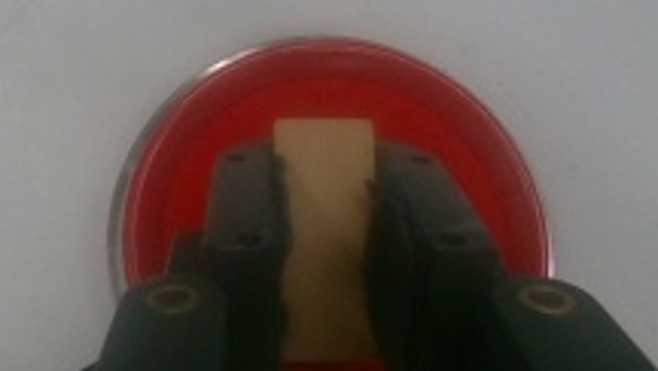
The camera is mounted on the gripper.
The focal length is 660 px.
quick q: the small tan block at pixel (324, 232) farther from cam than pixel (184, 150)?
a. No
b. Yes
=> a.
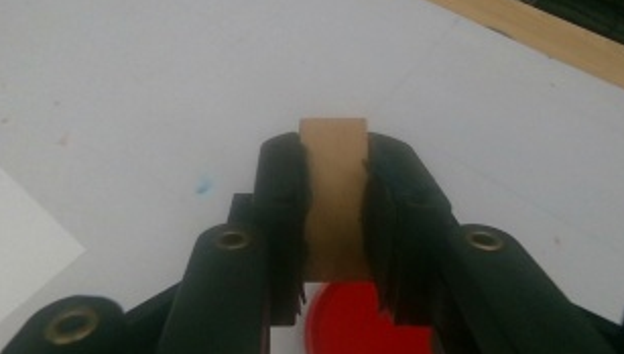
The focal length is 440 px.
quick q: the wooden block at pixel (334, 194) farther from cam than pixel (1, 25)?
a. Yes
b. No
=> b.
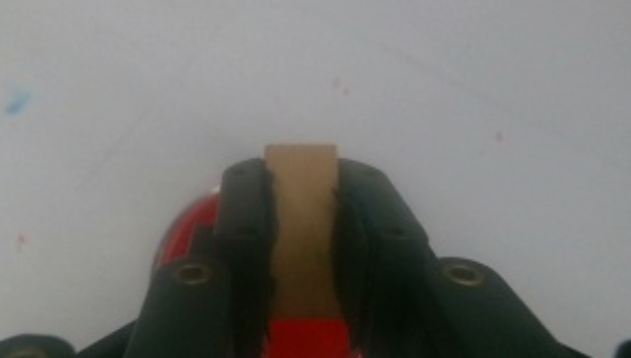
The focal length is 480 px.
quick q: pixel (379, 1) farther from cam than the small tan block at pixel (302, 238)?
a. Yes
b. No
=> a.
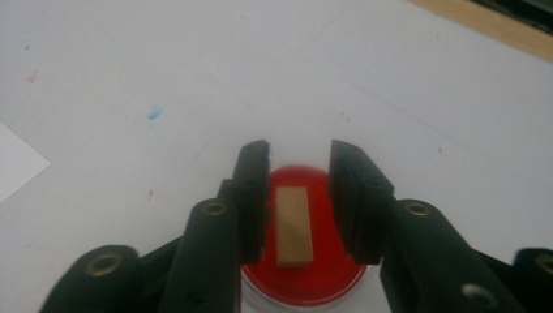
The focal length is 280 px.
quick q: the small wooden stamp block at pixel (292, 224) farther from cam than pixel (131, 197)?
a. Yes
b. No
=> b.
